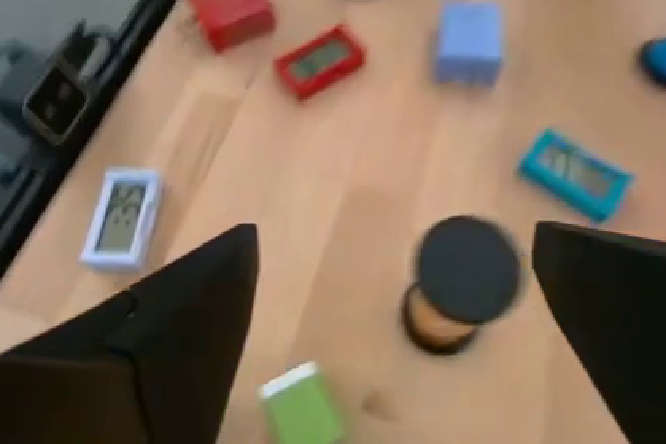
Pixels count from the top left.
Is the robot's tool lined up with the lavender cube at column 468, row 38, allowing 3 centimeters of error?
No

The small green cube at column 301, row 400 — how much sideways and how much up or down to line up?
3.7 centimeters to the left and 14.5 centimeters down.

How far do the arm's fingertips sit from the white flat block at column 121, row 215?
Roughly 26.7 centimeters.

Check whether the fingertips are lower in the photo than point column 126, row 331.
No.

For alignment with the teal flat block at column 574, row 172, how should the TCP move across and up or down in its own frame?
Aligning the claw with the teal flat block at column 574, row 172 in the gripper's frame takes 13.3 centimeters to the right and 7.0 centimeters down.

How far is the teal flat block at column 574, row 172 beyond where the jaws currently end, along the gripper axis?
Around 21.7 centimeters forward.

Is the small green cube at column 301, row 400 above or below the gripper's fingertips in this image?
In the image, the small green cube at column 301, row 400 is below the gripper's fingertips.

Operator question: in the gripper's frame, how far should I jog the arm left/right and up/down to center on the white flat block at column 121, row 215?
It's 15.7 centimeters to the left and 9.1 centimeters down.

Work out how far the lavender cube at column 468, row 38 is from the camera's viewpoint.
About 36.8 centimeters.

